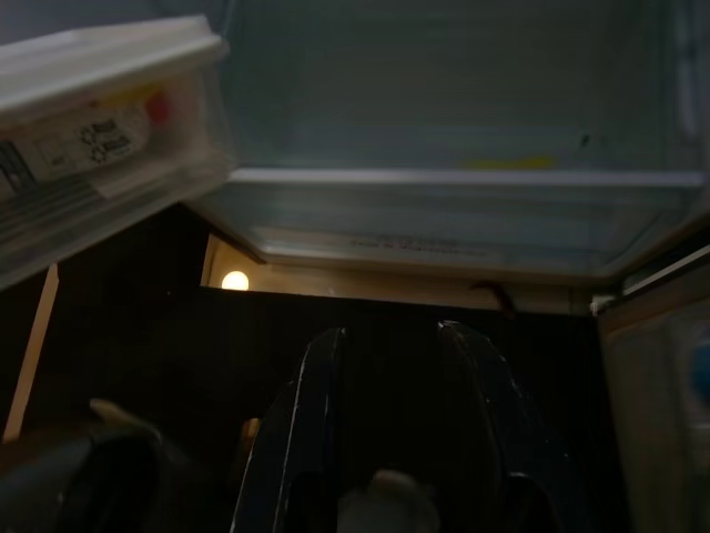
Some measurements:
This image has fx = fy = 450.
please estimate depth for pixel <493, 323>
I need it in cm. About 64.4 centimetres
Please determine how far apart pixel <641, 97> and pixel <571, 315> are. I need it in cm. About 29.7 centimetres
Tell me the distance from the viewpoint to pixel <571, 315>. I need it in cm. About 62.2 centimetres
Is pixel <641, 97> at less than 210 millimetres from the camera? No
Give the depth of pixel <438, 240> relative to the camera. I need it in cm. About 53.1 centimetres
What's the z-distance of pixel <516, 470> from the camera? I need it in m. About 0.065 metres
